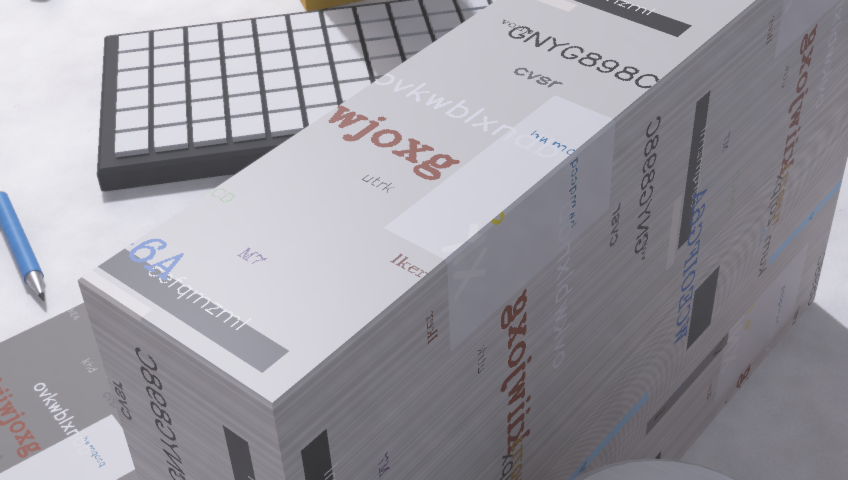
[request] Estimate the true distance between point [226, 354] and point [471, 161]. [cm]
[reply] 7.8
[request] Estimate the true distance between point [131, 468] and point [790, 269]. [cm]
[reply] 25.9
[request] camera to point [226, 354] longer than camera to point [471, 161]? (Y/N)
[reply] N
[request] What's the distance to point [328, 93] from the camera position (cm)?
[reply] 61.9
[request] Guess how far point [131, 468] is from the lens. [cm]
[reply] 43.8
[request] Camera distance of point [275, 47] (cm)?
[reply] 65.5
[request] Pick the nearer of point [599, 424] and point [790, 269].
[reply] point [599, 424]
